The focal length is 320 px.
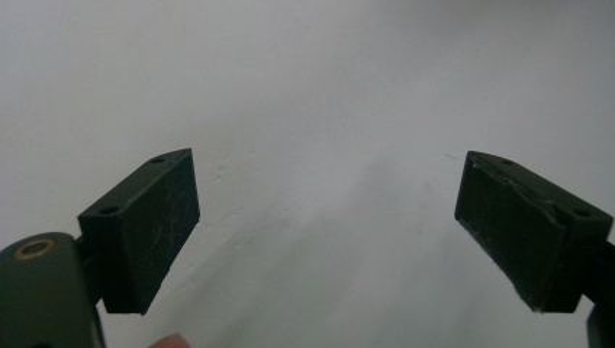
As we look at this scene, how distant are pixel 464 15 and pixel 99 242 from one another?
22.5 cm

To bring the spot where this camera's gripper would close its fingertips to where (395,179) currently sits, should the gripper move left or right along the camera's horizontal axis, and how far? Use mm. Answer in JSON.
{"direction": "right", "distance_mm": 30}

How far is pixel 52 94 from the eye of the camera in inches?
6.13

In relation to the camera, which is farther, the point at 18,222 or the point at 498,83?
the point at 498,83

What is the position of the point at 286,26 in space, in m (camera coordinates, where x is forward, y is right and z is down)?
(0.185, -0.012, -0.087)

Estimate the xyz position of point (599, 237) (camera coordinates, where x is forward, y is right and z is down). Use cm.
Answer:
(6.1, 5.8, 1.3)

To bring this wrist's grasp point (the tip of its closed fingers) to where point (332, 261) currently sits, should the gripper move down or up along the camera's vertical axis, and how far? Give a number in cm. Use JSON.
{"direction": "down", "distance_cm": 2.9}

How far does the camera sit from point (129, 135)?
0.147m

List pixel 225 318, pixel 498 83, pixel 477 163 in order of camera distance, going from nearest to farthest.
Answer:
pixel 477 163 → pixel 225 318 → pixel 498 83

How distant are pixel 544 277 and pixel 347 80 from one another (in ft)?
0.420

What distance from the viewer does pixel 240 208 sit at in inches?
5.30

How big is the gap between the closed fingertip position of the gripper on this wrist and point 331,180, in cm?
3.0

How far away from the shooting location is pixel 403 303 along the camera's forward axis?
12.2cm

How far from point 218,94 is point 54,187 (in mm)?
83

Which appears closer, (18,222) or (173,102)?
(18,222)

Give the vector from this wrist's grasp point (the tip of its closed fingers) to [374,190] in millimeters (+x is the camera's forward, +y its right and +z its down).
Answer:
(29, 20, 1)

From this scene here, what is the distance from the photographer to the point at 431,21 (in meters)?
0.192

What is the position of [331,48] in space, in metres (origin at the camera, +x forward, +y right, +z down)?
(0.178, 0.014, -0.071)

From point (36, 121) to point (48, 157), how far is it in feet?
0.076

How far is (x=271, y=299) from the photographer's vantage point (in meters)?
0.120

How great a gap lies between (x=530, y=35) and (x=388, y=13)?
8.8 centimetres

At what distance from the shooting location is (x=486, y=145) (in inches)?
6.13

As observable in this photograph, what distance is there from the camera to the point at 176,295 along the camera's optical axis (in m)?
0.119

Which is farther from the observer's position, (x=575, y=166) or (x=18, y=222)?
(x=575, y=166)

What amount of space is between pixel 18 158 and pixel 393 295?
0.566ft

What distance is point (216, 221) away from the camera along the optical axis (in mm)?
132

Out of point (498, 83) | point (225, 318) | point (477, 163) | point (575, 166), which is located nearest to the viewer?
point (477, 163)
